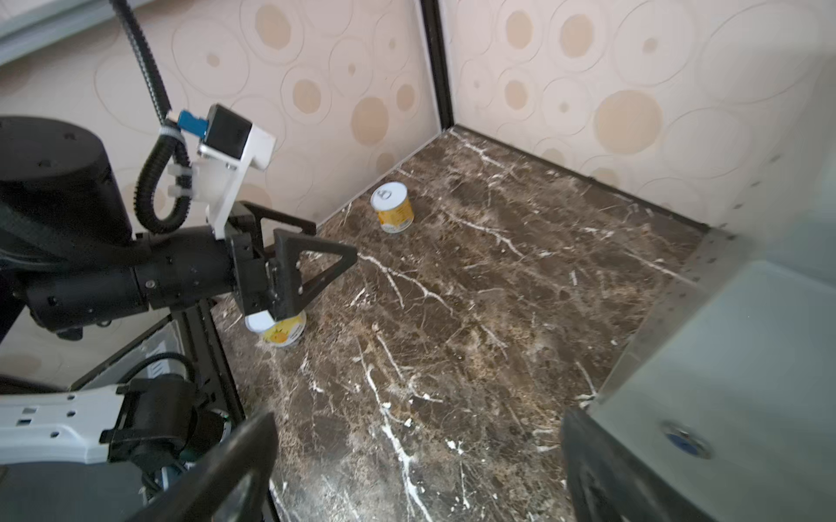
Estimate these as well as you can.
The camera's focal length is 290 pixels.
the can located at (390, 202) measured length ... 9.8cm
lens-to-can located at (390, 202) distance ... 57.4cm
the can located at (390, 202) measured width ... 6.7cm
